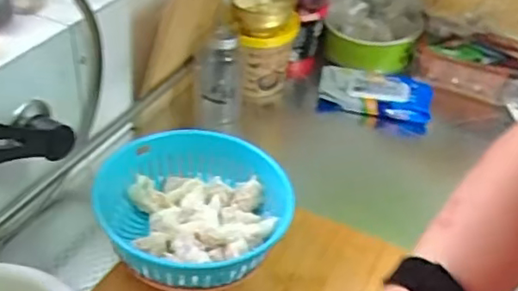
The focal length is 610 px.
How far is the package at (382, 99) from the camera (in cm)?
102.1
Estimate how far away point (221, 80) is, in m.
0.907
